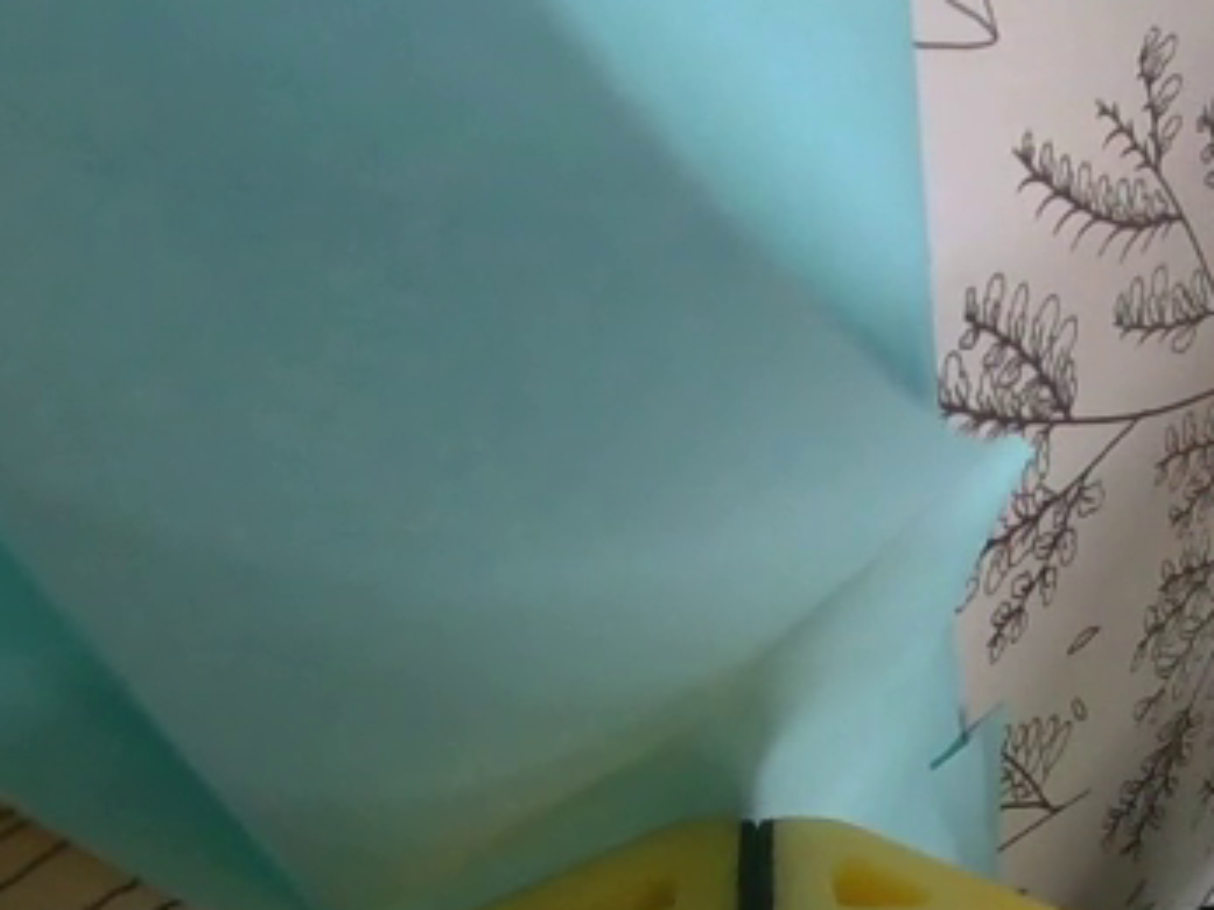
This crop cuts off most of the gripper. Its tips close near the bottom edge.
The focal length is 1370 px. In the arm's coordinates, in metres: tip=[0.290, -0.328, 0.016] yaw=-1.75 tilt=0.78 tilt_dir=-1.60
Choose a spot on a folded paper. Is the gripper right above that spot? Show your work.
Folded paper: pixel (295, 173)
Where the gripper would land: (729, 867)
Error right in the image ≈ -0.027 m
Error up in the image ≈ 0.053 m
Image right, in the arm's axes = (cos(yaw), sin(yaw)) = (cos(-1.75), sin(-1.75)) = (-0.178, -0.984)
Image up, in the arm's axes = (-sin(yaw), cos(yaw)) = (0.984, -0.178)
Move = error right × image right + error up × image up = -0.027 × (-0.178, -0.984) + 0.053 × (0.984, -0.178) = (0.057, 0.017) m
Goal = tip + move = (0.290, -0.328) + (0.057, 0.017) = (0.347, -0.311) m
Length of the move = √(0.057² + 0.017²) = 0.059 m
Lined up (within 0.02 m)? 0.059 ≥ 0.02, so no
